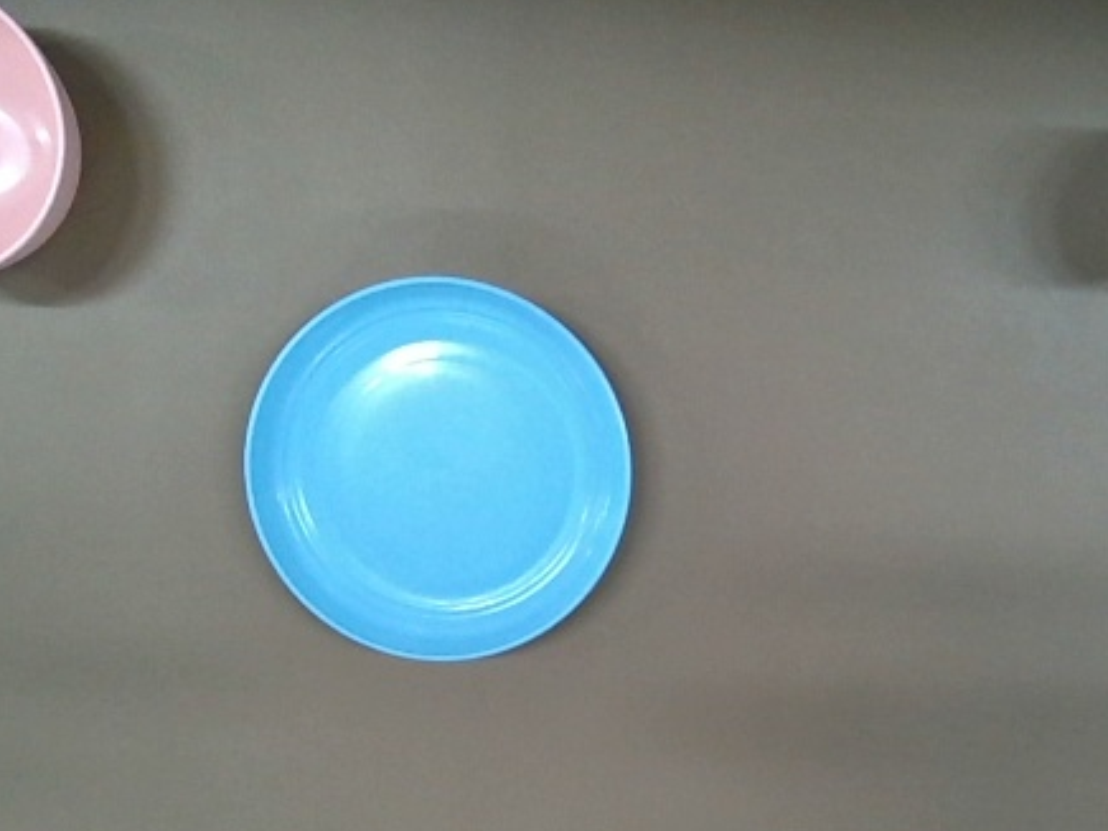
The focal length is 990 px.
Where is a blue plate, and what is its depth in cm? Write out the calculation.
Pixel: (435, 438)
Opposite edges: (245, 468), (628, 468)
Span in the image = 628 - 245 = 383 px
True span ~ 19.9 cm
Depth = focal length * true span / span in the image = 990 * 19.9 / 383 = 51.4 cm
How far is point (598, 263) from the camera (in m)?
0.51
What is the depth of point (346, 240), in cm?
50.7
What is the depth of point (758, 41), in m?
0.49
